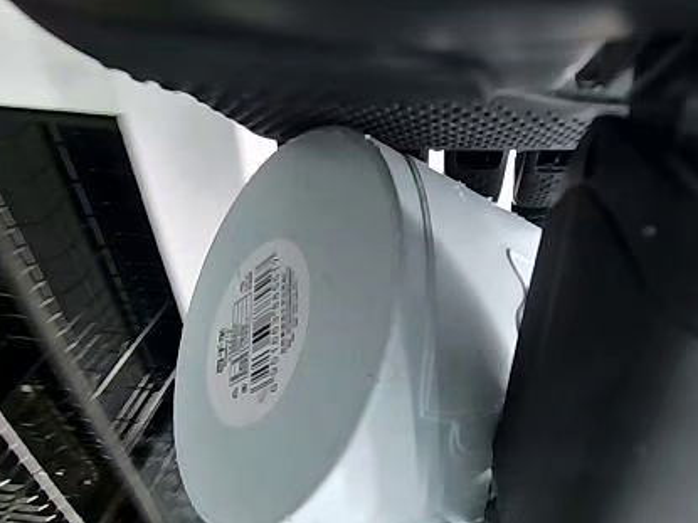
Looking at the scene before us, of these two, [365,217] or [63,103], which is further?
[63,103]

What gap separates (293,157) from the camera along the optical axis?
0.096 m

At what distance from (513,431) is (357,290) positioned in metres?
0.028

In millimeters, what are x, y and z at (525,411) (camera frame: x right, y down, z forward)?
(22, 19, 59)

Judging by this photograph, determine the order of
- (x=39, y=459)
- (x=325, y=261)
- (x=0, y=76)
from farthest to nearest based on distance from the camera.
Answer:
(x=39, y=459)
(x=0, y=76)
(x=325, y=261)

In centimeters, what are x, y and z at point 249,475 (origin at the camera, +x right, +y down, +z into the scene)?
(-1.5, 3.2, 7.7)

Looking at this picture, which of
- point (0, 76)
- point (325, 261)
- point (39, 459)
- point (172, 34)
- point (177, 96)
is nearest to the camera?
point (172, 34)

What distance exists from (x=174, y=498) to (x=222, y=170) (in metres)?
0.378

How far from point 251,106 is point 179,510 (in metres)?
0.489

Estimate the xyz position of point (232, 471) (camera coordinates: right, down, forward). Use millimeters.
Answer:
(-18, 33, 81)

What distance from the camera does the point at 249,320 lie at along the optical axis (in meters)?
0.090

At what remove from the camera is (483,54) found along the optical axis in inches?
1.94

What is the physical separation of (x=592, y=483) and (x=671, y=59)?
0.044 metres

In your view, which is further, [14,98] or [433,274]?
[14,98]

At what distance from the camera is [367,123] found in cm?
8.6

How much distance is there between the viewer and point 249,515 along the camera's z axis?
2.94 inches

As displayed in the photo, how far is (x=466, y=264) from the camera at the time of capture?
0.072 m

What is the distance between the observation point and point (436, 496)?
0.069 metres

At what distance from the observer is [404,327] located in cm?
6.4

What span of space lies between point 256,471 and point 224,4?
0.061 meters

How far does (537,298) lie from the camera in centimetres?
5.8

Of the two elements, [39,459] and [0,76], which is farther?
[39,459]
